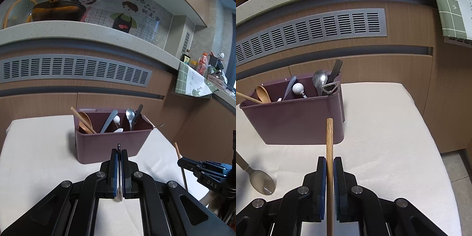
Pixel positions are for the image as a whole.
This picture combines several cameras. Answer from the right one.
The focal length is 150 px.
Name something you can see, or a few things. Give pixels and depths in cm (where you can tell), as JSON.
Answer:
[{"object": "metal spoon", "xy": [258, 179]}, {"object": "wooden utensil handle", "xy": [330, 142], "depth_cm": 12.7}]

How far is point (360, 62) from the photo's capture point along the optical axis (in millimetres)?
394

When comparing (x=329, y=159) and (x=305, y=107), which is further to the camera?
(x=305, y=107)

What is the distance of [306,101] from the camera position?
0.200 meters

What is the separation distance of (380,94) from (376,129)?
0.131 metres

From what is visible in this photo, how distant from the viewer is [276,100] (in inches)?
10.83

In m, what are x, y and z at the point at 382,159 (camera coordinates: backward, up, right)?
(-0.233, -0.067, 0.049)

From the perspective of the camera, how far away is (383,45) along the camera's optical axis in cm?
36.9

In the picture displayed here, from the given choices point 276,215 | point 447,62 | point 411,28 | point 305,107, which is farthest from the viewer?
point 447,62

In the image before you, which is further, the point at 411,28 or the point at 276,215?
the point at 411,28

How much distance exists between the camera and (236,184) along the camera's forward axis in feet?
0.623

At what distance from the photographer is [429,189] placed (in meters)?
0.182

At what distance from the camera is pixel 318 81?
25.0cm

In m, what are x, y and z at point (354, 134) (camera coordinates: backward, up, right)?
(-0.280, -0.032, 0.002)

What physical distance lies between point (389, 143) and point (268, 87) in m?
0.265

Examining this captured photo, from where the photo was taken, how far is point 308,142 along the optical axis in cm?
26.0

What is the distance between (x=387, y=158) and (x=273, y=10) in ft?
1.462

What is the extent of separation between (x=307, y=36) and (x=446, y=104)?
529 mm
